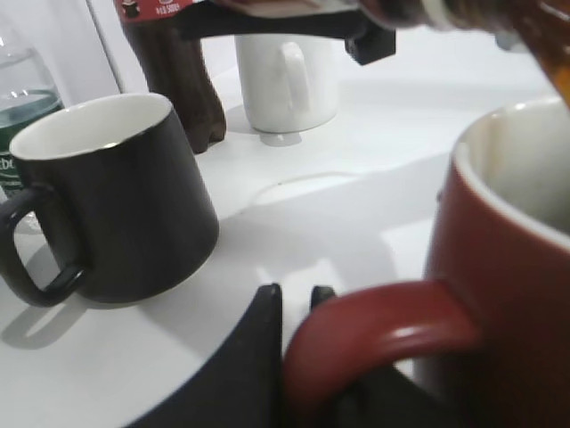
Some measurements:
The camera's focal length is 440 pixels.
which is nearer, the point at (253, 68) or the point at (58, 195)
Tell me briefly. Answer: It looks like the point at (58, 195) is nearer.
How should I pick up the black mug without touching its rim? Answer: Grasp it by the handle on its left side, keeping it level as you lift.
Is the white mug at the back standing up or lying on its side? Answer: The white mug is standing upright on the table.
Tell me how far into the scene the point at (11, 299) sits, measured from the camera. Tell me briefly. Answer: Roughly 25.2 centimetres.
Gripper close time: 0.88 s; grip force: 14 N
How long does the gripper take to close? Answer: 0.88 s
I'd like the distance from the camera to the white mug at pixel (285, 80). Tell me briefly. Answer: Roughly 35.5 centimetres from the viewpoint.
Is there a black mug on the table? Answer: Yes, on the left.
